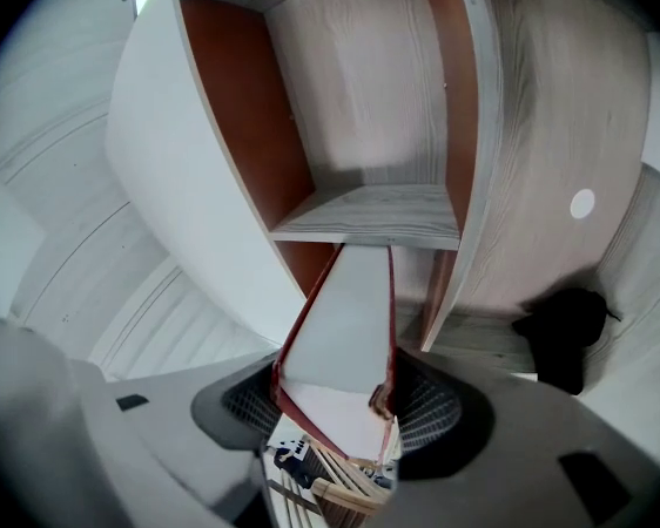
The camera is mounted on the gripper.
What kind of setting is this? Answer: Indoors, at a wooden shelving unit
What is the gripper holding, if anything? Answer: It is holding a pale, flat-sided object with red edges.
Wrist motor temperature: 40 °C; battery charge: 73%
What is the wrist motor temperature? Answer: The wrist motor temperature is 40 °C.
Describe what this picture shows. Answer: A wide-angle view from a gripper shows its jaws around an object in front of a wooden unit with open compartments, with a black item off to the right.
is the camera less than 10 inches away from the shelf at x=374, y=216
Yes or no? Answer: yes
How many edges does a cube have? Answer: A cube has 12 edges.
